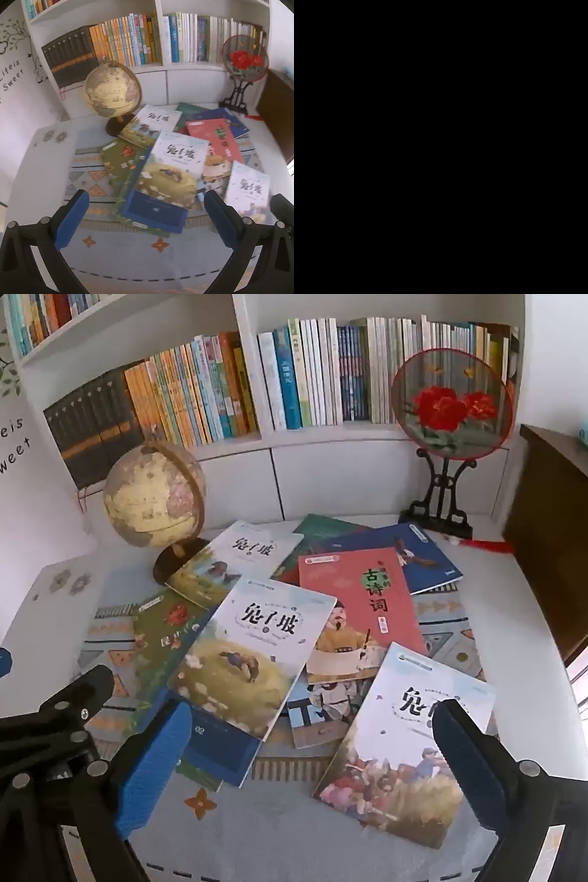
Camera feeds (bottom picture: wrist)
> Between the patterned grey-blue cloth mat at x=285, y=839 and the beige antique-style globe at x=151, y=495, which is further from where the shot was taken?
My answer is the beige antique-style globe.
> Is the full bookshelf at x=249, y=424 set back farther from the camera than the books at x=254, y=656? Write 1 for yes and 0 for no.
1
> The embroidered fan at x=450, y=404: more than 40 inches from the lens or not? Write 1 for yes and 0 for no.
0
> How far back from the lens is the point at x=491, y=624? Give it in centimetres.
41.2 centimetres from the camera.
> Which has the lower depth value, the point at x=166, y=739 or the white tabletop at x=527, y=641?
Going with the point at x=166, y=739.
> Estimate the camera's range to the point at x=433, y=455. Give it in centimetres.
48.5 centimetres, roughly.
